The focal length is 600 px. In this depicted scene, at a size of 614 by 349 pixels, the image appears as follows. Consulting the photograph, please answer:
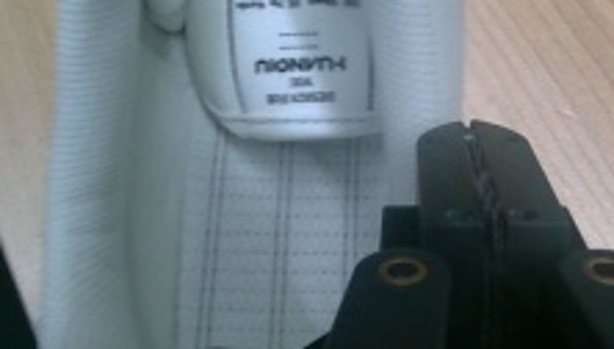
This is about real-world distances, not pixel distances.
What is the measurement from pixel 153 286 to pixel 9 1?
0.390 feet

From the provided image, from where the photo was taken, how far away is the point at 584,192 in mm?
176

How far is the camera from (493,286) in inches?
3.06

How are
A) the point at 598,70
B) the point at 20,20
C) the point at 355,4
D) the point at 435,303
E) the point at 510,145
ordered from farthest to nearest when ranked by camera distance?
1. the point at 20,20
2. the point at 598,70
3. the point at 355,4
4. the point at 510,145
5. the point at 435,303

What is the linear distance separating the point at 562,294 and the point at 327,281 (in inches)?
4.74

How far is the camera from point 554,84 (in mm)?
186

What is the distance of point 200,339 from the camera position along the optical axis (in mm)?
187

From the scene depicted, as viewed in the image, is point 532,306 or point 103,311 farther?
point 103,311

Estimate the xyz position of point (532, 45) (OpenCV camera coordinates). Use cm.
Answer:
(7.5, -4.3, 19.0)

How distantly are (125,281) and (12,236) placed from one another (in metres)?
0.05

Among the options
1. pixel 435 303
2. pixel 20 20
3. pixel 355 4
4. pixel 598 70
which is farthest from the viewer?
pixel 20 20

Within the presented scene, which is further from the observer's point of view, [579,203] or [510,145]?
[579,203]

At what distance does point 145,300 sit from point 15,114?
82 mm

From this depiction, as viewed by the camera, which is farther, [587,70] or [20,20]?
[20,20]

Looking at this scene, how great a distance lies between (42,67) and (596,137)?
0.19 metres

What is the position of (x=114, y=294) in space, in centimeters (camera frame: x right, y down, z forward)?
(-5.0, 3.2, 17.4)

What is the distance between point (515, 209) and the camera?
8.0 centimetres

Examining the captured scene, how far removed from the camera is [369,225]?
18.2 centimetres

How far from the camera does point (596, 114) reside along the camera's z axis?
181 millimetres

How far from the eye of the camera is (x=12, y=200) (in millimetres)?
211

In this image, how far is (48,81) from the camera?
8.61 inches

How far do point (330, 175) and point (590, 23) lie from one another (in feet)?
0.33

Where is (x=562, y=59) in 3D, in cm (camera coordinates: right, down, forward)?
(8.5, -3.8, 18.7)
